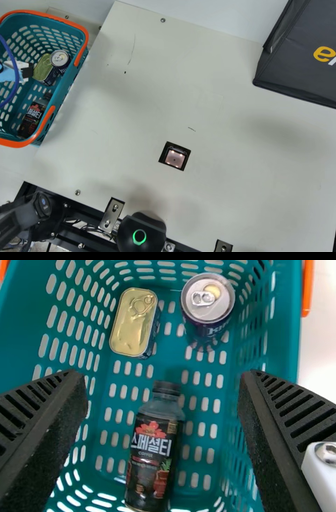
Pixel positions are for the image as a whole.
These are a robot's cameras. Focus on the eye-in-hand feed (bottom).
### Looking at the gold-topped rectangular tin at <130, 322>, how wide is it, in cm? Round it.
6

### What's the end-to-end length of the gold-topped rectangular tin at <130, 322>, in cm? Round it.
10

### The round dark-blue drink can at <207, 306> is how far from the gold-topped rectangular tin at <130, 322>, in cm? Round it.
15

